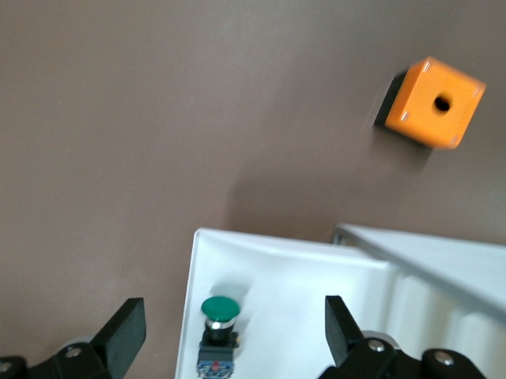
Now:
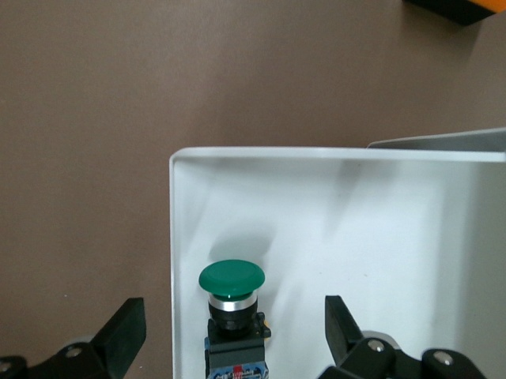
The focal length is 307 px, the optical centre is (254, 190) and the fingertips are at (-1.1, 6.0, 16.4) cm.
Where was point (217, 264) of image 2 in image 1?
[213, 298]
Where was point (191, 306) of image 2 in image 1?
[194, 321]
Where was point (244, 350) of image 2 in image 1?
[221, 353]
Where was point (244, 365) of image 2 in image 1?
[220, 362]
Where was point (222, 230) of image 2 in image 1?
[220, 277]
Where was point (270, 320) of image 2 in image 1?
[242, 337]
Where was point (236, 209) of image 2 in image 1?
[230, 266]
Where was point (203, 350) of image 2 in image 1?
[198, 348]
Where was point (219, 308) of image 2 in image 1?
[210, 325]
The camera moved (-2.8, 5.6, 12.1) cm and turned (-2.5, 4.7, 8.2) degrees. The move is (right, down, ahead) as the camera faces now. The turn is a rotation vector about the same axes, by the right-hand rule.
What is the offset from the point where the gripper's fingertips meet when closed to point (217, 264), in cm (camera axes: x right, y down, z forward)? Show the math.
Same point in image 1: (213, 298)
Lens distortion: small
Without the rotation = (213, 298) rotated by (2.5, -4.7, -8.2) degrees = (203, 291)
Disparity in y = 291 − 264 = 27 px
Pixels from centre = 291 − 190 = 101 px
Depth = (focal length × move down − pixels from centre × move ahead) ÷ disparity = (307 × 5.6 − 101 × 12.1) ÷ 27 = (1719.2 − 1222.1) ÷ 27 = 497.1 ÷ 27 = 18.4 cm
Right of the camera = (x − centre x) × depth ÷ focal length = (217 − 254) × 18.4 ÷ 307 = -2.2 cm
Down from the camera = (y − centre y) × depth ÷ focal length = (264 − 190) × 18.4 ÷ 307 = 4.4 cm
From the fingertips = (right, down, depth) − fingertips = (-2.2, 4.4, 18.4) − (-1.1, 6.0, 16.4) = (-1.1, -1.6, 2.0) cm
Would the fingertips close on that exact spot? no
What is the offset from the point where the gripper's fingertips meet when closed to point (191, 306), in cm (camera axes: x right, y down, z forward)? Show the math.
Same point in image 1: (194, 321)
Lens distortion: small
Without the rotation = (194, 321) rotated by (2.5, -4.7, -8.2) degrees = (187, 316)
Disparity in y = 316 − 306 = 10 px
Pixels from centre = 316 − 190 = 126 px
Depth = (focal length × move down − pixels from centre × move ahead) ÷ disparity = (307 × 5.6 − 126 × 12.1) ÷ 10 = (1719.2 − 1524.6) ÷ 10 = 194.6 ÷ 10 = 19.5 cm
Right of the camera = (x − centre x) × depth ÷ focal length = (191 − 254) × 19.5 ÷ 307 = -4.0 cm
Down from the camera = (y − centre y) × depth ÷ focal length = (306 − 190) × 19.5 ÷ 307 = 7.4 cm
From the fingertips = (right, down, depth) − fingertips = (-4.0, 7.4, 19.5) − (-1.1, 6.0, 16.4) = (-2.9, 1.4, 3.1) cm
Would the fingertips close on that exact spot? no
